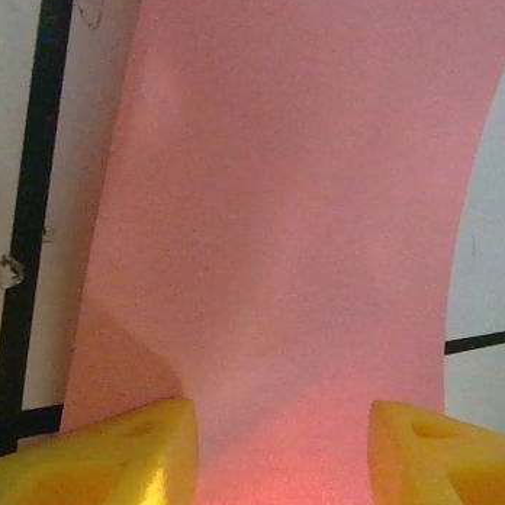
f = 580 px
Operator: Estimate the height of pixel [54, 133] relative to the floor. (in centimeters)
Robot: 0.0 cm
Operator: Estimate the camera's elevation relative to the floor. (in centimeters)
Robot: 7.3 cm
